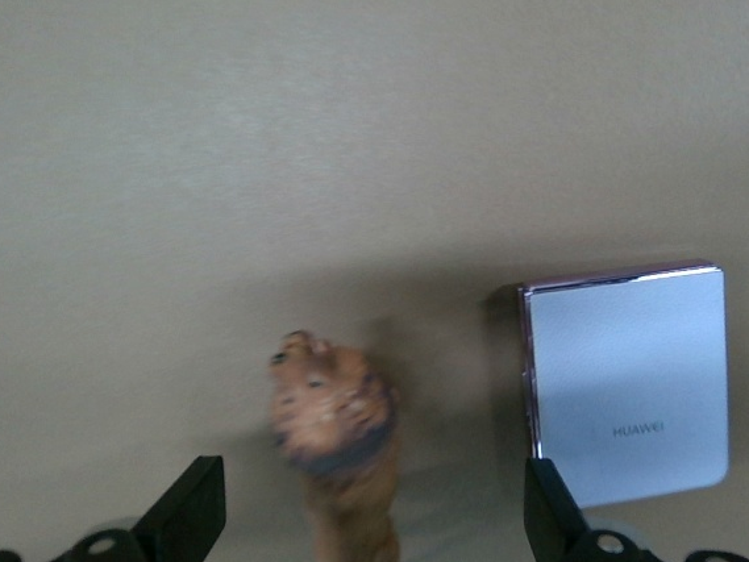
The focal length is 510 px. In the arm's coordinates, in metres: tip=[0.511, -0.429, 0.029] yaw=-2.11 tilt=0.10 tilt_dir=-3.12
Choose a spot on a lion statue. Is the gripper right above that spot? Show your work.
Lion statue: at (336, 444)
Going straight down, the gripper lands at: (376, 469)
Error right in the picture ≈ -0.009 m
Error up in the picture ≈ 0.025 m
Picture right, in the arm's axes = (cos(yaw), sin(yaw)) = (cos(-2.11), sin(-2.11)) = (-0.513, -0.858)
Picture up, in the arm's axes = (-sin(yaw), cos(yaw)) = (0.858, -0.513)
Move = error right × picture right + error up × picture up = -0.009 × (-0.513, -0.858) + 0.025 × (0.858, -0.513) = (0.026, -0.005) m
New position = tip + move = (0.511, -0.429) + (0.026, -0.005) = (0.537, -0.434) m
Length of the move = √(0.026² + (-0.005)²) = 0.026 m
Lined up (within 0.02 m)? 0.026 ≥ 0.02, so no
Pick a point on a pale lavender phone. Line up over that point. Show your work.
Pale lavender phone: at (628, 383)
Going straight down, the gripper lands at: (376, 469)
Error right in the picture ≈ 0.093 m
Error up in the picture ≈ 0.016 m
Picture right, in the arm's axes = (cos(yaw), sin(yaw)) = (cos(-2.11), sin(-2.11)) = (-0.513, -0.858)
Picture up, in the arm's axes = (-sin(yaw), cos(yaw)) = (0.858, -0.513)
Move = error right × picture right + error up × picture up = 0.093 × (-0.513, -0.858) + 0.016 × (0.858, -0.513) = (-0.034, -0.088) m
New position = tip + move = (0.511, -0.429) + (-0.034, -0.088) = (0.477, -0.517) m
Length of the move = √((-0.034)² + (-0.088)²) = 0.094 m
Lined up before the move (within 0.02 m)? 0.094 ≥ 0.02, so no
